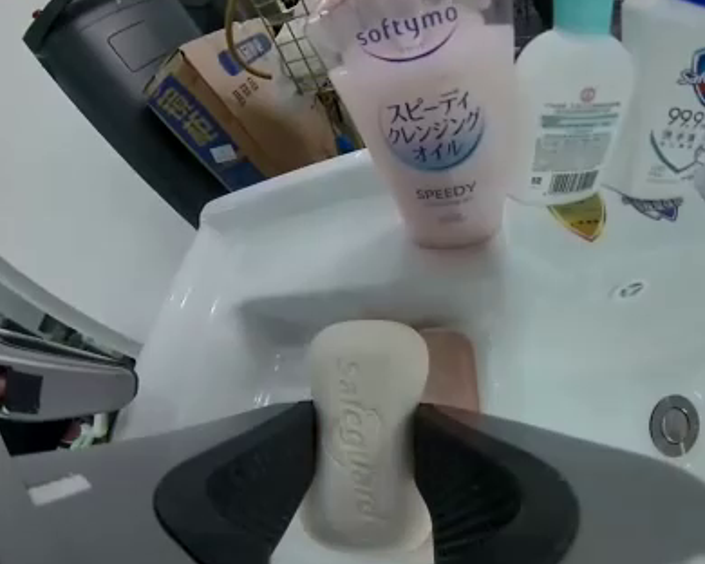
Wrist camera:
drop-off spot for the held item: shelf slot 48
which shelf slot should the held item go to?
slot 48
depth from camera for the surface at (490, 295)
I need it in metres.
Roughly 0.153 meters from the viewpoint.
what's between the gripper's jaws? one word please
soap
How far away does the surface at (112, 246) sit from the point where this was shot? I need it in metres.
About 0.343 meters from the camera.
What's the camera depth reading for the spot at (427, 89)? I need it in metres.
The depth is 0.075 meters.
In the actual world, the spot at (427, 89) is how far from the surface at (371, 461)? I need it in metres.
Just about 0.131 meters.
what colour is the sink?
the sink is white.
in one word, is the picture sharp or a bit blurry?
blurry
